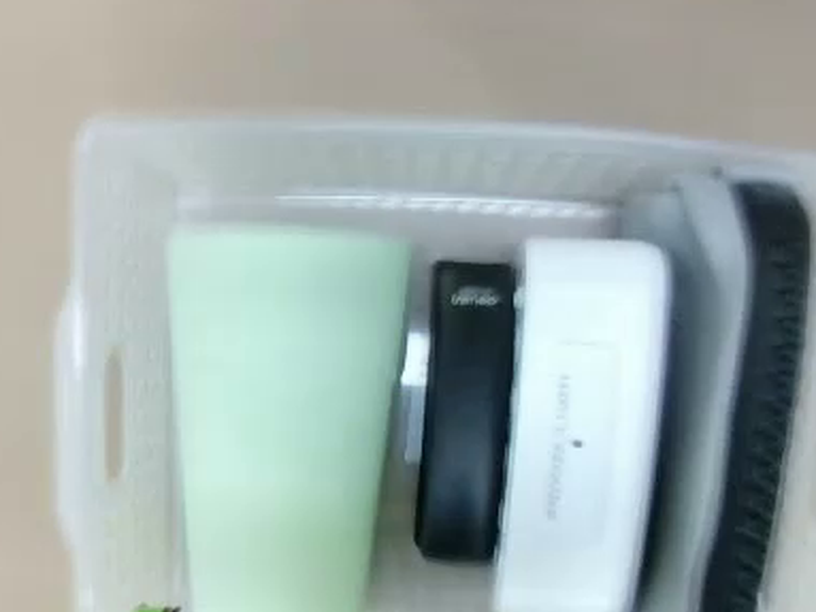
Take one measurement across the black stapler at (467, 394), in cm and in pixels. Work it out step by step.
True size ≈ 11.2 cm
Endpoints: (455, 562), (477, 262)
Size in pixels = √((477 − 455)² + (562 − 262)²) = 301 px
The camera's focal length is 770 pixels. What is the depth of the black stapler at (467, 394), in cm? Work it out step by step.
Depth = focal length × true size ÷ size in pixels = 770 × 11.2 ÷ 301 = 28.7 cm
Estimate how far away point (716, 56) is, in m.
0.289
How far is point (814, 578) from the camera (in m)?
0.249
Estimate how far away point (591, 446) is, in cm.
24.3
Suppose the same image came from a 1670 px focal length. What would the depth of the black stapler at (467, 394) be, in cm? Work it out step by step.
Depth = focal length × true size ÷ size in pixels = 1670 × 11.2 ÷ 301 = 62.1 cm
